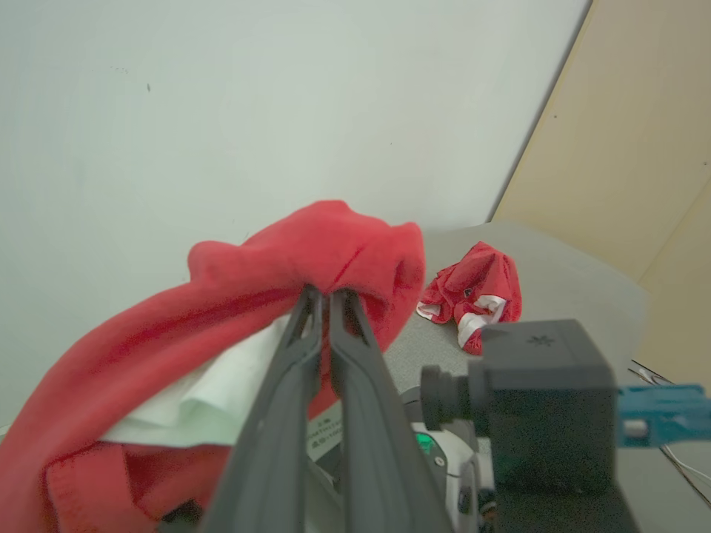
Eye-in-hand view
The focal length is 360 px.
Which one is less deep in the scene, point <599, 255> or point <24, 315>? point <24, 315>
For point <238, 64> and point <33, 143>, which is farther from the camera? point <238, 64>
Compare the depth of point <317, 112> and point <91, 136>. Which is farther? point <317, 112>
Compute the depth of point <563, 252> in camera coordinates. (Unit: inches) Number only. 43
